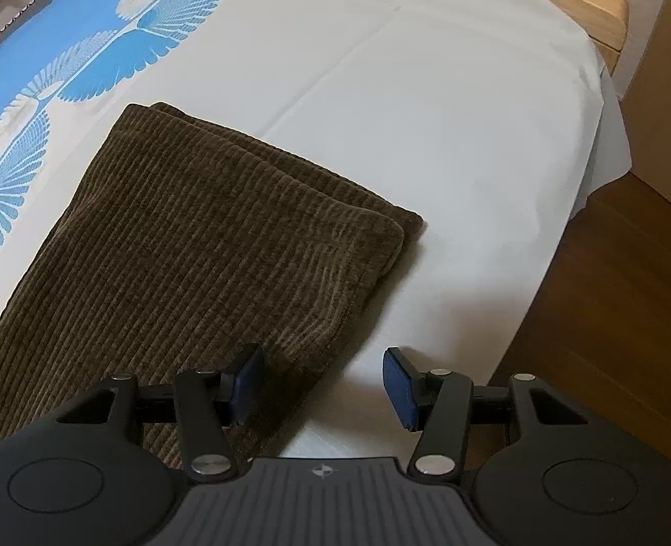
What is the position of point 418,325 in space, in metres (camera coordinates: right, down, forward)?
(0.038, 0.024, 0.173)

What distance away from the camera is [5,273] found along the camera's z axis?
246mm

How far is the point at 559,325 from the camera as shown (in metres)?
0.56

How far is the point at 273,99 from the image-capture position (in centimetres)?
24.7

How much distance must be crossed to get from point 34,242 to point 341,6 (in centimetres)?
33.7

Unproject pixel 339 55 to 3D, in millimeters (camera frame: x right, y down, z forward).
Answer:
(4, -162, 252)

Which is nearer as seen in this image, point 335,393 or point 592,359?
point 335,393

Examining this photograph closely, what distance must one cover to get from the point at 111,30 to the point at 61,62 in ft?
0.31

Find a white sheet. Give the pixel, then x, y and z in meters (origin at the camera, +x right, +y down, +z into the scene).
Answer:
(455,102), at (0.077, -0.108, 0.217)

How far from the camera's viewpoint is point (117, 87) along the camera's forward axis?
1.010ft

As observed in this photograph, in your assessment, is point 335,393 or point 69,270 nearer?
point 335,393

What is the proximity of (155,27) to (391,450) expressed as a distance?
0.47 m

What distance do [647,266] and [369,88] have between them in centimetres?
66.4

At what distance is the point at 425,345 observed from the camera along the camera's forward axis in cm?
16.9

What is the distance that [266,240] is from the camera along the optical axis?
18.9 cm

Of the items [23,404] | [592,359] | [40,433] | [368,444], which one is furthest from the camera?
[592,359]

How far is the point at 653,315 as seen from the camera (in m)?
0.52

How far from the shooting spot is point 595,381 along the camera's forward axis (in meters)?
0.51
